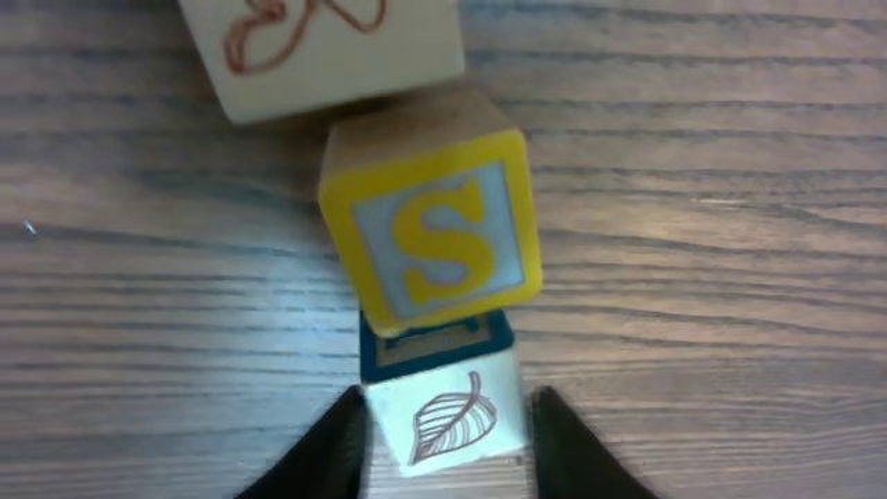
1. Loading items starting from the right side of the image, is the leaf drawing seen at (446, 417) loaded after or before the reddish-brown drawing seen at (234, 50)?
before
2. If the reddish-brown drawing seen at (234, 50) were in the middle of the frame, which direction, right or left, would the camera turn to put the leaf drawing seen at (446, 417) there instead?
right
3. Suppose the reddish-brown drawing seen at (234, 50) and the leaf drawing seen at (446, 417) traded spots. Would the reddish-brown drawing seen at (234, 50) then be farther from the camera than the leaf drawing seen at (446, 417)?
yes
